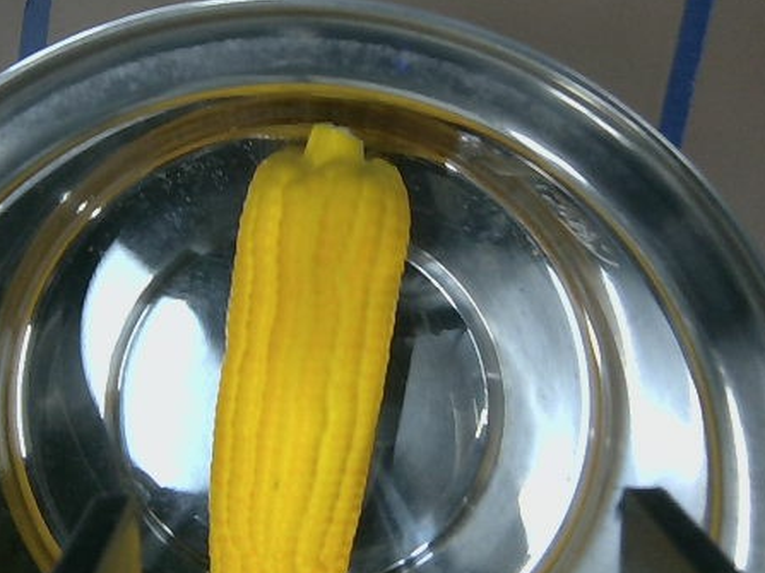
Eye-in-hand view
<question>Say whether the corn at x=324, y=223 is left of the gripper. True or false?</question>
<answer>true</answer>
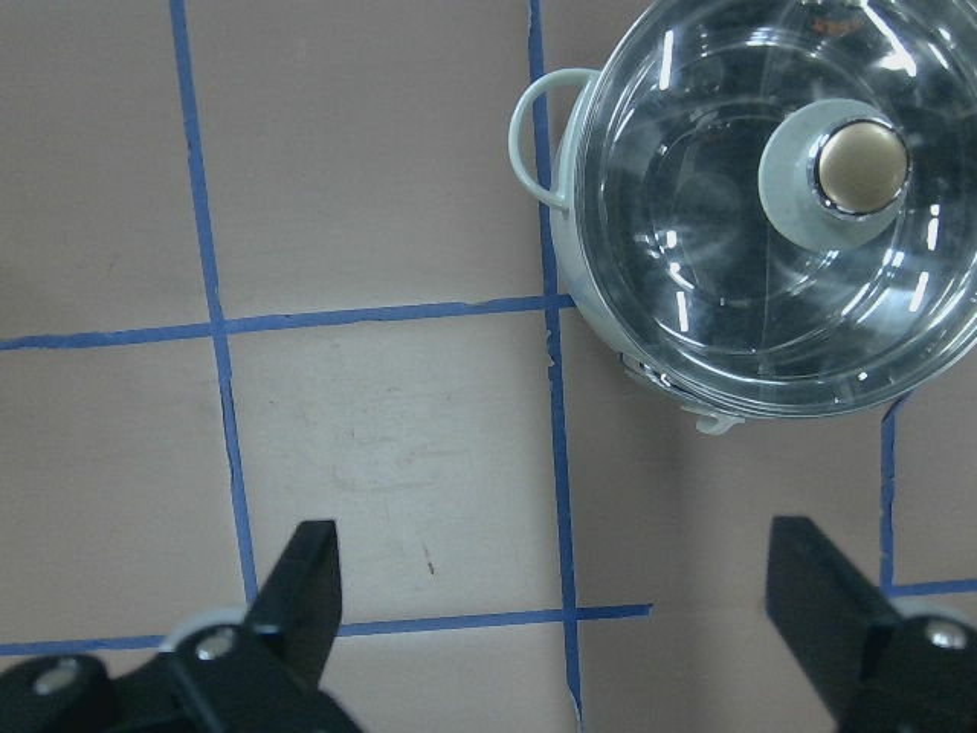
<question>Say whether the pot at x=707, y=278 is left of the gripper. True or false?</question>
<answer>false</answer>
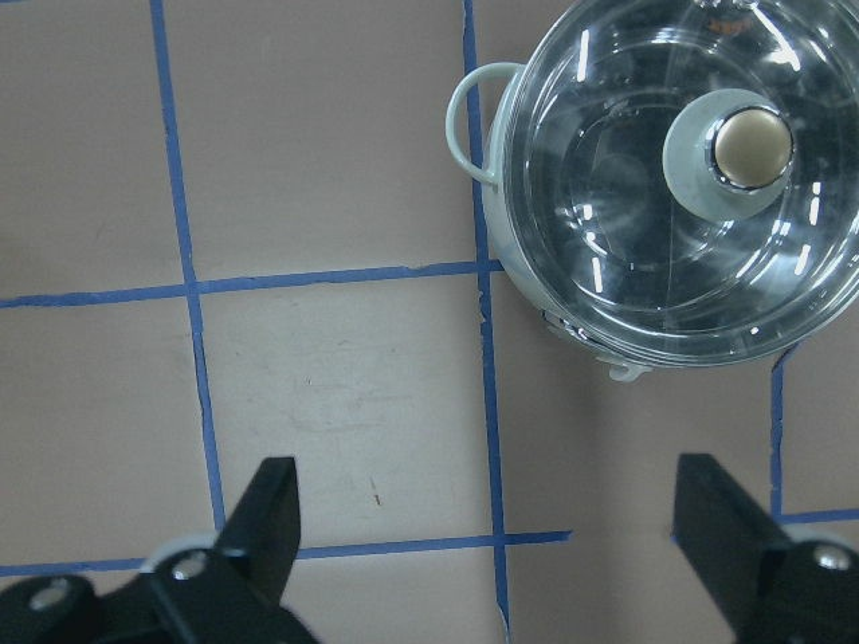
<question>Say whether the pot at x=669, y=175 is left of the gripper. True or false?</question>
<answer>false</answer>
